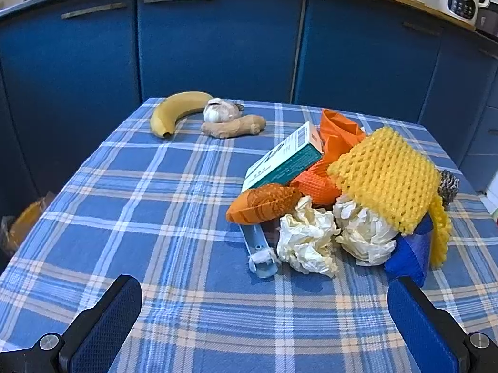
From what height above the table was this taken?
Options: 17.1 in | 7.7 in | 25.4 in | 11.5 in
7.7 in
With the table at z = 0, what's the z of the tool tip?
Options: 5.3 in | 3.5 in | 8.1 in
3.5 in
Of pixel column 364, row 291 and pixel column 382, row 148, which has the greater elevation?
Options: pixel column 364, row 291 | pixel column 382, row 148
pixel column 382, row 148
